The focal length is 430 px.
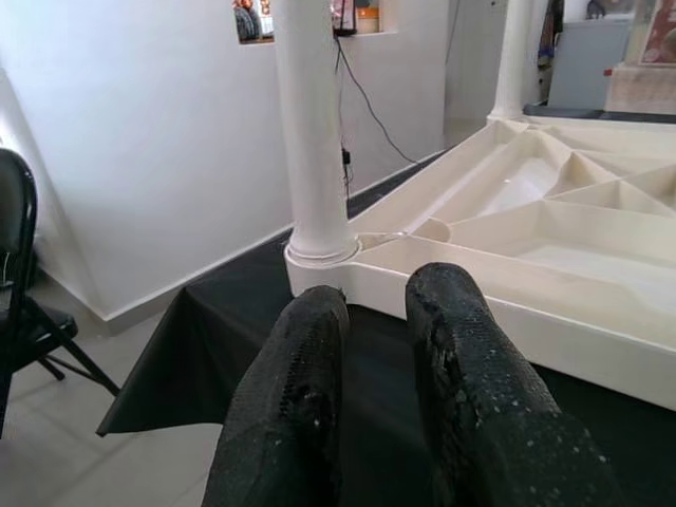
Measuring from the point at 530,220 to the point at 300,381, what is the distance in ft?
1.146

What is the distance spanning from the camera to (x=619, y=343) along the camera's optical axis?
21.0cm

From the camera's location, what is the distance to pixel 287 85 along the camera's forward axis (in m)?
0.249

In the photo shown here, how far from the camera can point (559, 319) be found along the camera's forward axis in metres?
0.222

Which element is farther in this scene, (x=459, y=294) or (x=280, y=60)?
(x=280, y=60)

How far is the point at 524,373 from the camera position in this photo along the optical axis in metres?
0.061

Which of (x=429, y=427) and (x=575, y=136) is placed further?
(x=575, y=136)

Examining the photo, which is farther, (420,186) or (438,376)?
(420,186)

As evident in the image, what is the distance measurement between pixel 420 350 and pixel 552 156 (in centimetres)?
53.0

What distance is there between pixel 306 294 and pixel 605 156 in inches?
21.09

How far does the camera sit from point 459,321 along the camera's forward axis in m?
0.070

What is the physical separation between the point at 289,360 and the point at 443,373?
2.4 cm

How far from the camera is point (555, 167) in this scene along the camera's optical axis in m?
0.508

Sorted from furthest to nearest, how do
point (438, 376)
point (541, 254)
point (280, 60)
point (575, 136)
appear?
point (575, 136) > point (541, 254) > point (280, 60) > point (438, 376)

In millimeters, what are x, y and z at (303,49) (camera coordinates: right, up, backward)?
(-19, 112, -241)

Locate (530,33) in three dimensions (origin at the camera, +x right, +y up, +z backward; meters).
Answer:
(0.276, 0.309, -0.613)

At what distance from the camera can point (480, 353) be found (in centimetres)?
6.4

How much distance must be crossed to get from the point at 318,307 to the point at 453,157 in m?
0.475

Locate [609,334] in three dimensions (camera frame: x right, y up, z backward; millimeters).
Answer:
(133, -42, -210)

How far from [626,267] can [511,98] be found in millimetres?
407

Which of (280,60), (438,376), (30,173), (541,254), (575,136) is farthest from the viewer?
(30,173)

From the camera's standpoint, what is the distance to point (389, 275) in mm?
279

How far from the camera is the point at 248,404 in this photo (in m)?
0.063
